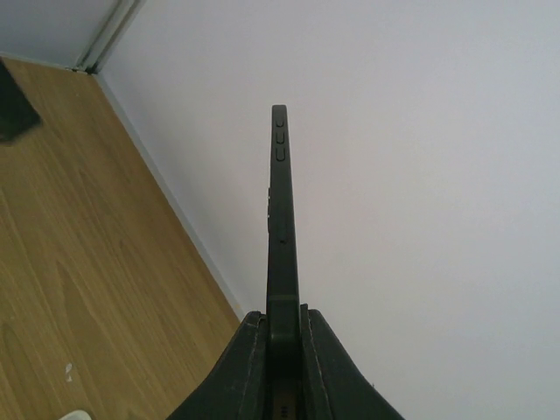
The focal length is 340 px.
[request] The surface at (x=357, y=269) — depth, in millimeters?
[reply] 505 millimeters
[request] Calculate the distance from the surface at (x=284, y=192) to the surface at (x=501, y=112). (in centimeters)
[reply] 38.8 centimeters
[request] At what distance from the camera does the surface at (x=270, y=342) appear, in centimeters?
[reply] 7.6 centimeters
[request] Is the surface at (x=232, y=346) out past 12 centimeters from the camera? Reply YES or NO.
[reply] NO
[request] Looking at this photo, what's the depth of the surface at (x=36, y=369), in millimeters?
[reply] 335 millimeters
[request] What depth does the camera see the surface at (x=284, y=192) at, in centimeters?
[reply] 11.7 centimeters
